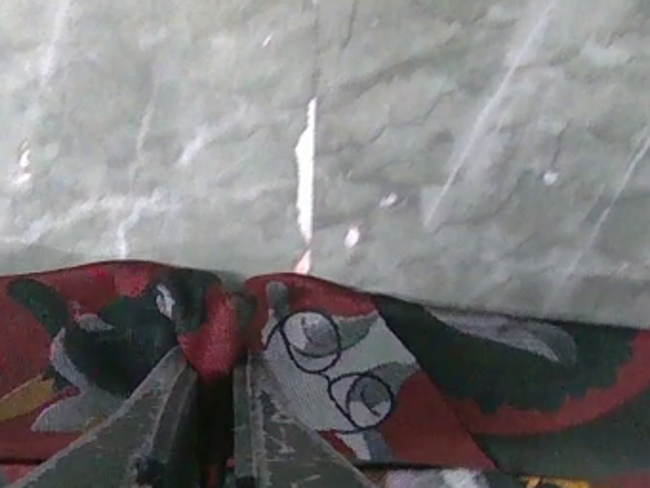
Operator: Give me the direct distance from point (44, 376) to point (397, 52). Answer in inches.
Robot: about 3.3 in
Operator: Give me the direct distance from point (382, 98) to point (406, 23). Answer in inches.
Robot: about 0.5 in
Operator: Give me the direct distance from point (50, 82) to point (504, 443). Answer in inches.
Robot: about 4.2 in
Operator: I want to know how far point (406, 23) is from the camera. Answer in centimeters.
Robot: about 13.8 cm
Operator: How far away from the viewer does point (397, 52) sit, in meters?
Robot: about 0.139 m
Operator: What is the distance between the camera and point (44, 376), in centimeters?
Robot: about 14.6 cm
